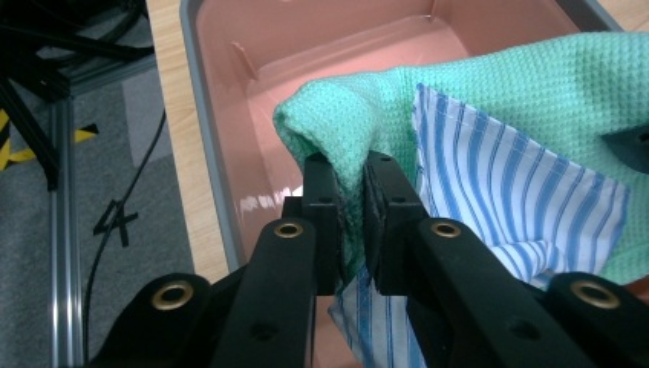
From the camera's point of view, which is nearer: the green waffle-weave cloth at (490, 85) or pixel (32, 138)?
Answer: The green waffle-weave cloth at (490, 85)
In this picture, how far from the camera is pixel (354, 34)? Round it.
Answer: 11 inches
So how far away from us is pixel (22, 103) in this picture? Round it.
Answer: 41 inches
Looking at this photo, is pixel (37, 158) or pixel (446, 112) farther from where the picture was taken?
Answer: Pixel (37, 158)
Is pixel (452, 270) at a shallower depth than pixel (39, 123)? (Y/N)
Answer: Y
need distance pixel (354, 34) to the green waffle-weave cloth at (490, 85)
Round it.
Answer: 7 inches
